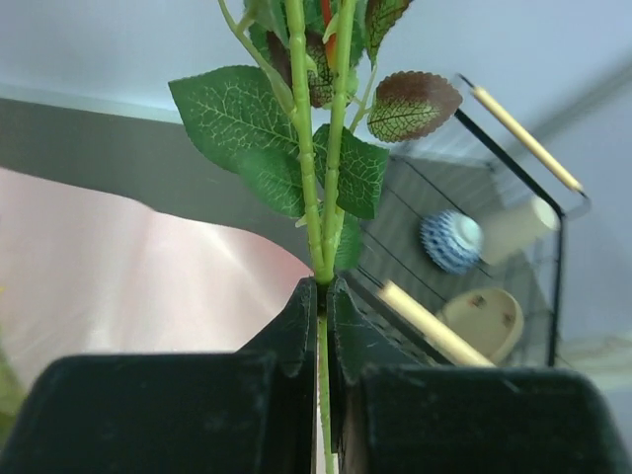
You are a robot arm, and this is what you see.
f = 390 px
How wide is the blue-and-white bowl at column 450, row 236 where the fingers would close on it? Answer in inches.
Probably around 4.0 inches.
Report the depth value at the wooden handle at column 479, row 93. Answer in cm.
The depth is 62.3 centimetres.
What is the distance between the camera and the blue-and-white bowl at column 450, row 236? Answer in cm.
Its depth is about 63.9 centimetres.
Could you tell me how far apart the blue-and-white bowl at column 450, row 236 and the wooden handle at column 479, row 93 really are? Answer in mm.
Straight line: 237 millimetres.
